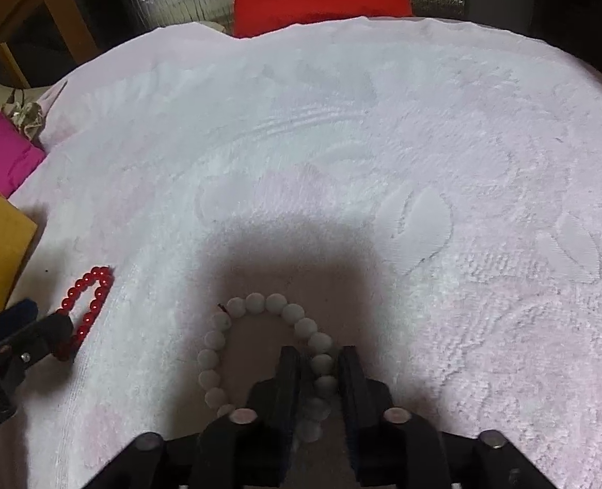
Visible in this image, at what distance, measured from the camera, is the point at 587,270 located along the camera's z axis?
0.390ft

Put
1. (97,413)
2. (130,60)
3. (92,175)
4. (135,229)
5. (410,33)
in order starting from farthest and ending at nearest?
(130,60), (410,33), (92,175), (135,229), (97,413)

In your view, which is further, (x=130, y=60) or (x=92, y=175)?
(x=130, y=60)

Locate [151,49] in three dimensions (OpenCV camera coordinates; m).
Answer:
(-0.284, -0.374, 0.467)

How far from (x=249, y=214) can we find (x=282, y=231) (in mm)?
26

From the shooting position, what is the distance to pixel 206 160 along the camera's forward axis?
226mm

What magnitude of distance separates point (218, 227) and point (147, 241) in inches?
2.17

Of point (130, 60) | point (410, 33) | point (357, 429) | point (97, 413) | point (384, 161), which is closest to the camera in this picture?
point (357, 429)

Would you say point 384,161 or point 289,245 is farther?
point 384,161

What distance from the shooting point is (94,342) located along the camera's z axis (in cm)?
15.7

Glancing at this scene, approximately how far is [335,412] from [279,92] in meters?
0.269

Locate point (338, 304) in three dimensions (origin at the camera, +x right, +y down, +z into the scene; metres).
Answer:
(0.017, 0.027, 0.139)

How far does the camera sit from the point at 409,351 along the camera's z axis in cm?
12.0

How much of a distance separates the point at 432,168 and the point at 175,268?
6.43 inches

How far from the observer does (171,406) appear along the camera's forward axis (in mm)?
125

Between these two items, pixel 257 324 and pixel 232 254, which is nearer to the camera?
pixel 257 324

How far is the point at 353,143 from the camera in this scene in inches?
7.88

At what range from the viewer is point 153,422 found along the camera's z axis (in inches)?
4.80

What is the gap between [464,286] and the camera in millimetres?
131

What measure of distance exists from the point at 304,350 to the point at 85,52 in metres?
1.069

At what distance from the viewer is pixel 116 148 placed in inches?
12.04

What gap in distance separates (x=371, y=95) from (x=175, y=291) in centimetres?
21.0

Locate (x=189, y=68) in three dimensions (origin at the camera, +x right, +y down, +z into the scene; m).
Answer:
(-0.175, -0.278, 0.421)
